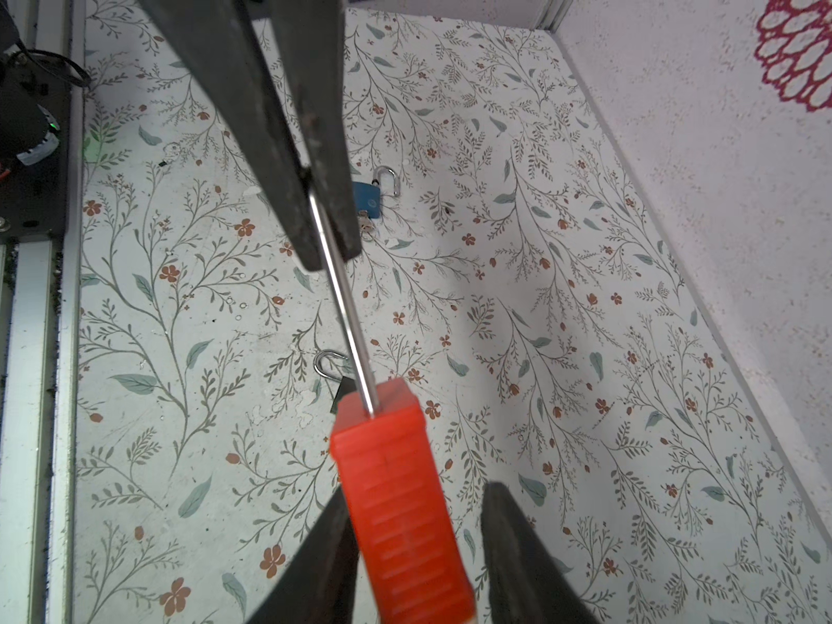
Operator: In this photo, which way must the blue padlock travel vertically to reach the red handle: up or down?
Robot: down
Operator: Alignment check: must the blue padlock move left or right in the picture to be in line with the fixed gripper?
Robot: right
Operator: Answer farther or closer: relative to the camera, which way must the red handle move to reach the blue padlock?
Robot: farther
